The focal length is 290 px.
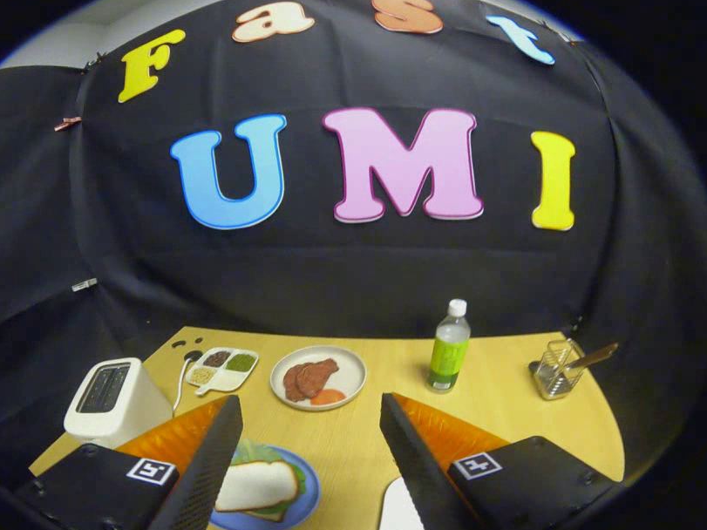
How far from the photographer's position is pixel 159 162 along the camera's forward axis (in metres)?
0.677

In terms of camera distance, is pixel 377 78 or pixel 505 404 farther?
pixel 377 78

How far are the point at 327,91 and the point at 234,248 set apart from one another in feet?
1.766

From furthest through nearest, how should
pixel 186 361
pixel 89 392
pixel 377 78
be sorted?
pixel 186 361, pixel 377 78, pixel 89 392

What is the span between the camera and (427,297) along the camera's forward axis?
28.55 inches

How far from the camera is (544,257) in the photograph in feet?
2.168

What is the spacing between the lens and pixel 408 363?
62.6cm

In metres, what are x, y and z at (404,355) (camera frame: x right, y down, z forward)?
(0.129, 0.249, 0.661)

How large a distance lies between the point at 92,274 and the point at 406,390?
4.003 ft

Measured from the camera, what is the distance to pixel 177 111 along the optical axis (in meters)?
0.615

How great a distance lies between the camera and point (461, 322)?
462 millimetres

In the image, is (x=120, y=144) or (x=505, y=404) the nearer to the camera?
(x=505, y=404)

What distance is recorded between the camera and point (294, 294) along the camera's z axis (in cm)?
76.4

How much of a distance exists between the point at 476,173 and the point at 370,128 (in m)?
0.273

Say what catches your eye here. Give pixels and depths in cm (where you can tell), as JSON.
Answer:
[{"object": "blue plate", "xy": [306, 498], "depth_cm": 26.6}, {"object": "green bottle", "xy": [448, 349], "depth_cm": 46.6}, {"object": "white tray", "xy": [401, 513]}, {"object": "utensil", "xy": [598, 356]}, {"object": "white toaster", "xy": [112, 400], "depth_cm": 27.8}, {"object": "white bread slice", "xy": [257, 485], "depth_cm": 26.8}]

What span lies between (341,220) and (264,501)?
666mm

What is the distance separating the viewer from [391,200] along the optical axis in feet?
2.153

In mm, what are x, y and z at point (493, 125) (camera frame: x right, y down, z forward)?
(361, -403, 568)
